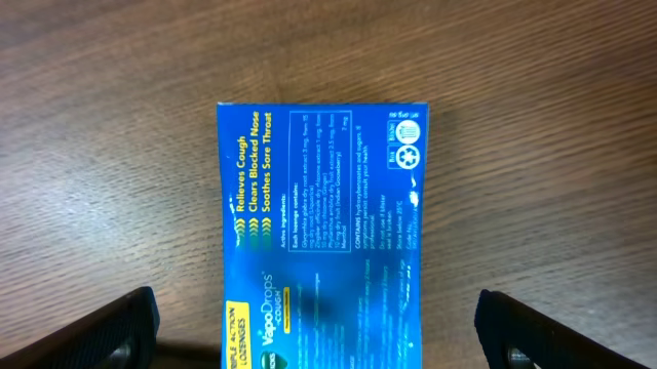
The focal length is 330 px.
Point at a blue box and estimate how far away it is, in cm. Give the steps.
Position in the image: (322, 163)
Edges: (224, 236), (420, 236)
Span in pixels = 420 − 224 = 196 px
True span ≈ 7.3 cm
Distance = focal length × true span / span in pixels = 330 × 7.3 / 196 = 12.3 cm
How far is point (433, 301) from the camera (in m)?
0.154
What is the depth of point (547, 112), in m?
0.150
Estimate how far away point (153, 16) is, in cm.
15.6
